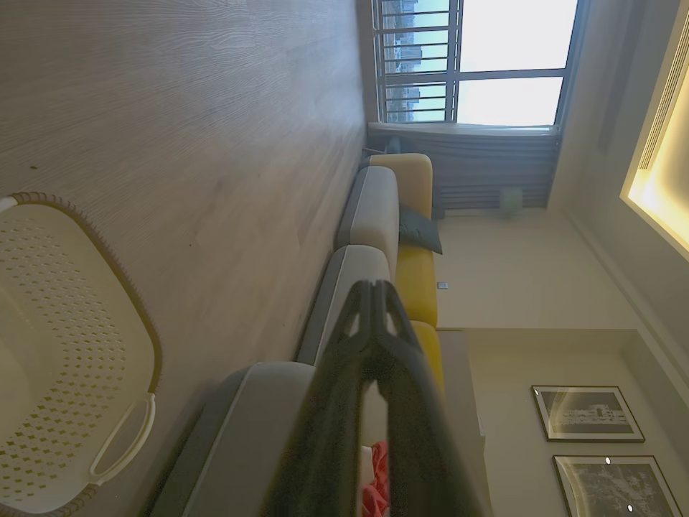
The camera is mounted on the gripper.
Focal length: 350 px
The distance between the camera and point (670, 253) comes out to 2.61 m.
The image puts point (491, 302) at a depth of 2.85 m.
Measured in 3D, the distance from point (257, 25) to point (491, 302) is 2.56 m.
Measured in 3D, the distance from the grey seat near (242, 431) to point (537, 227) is 4.04 m.
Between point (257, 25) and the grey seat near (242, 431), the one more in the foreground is the grey seat near (242, 431).
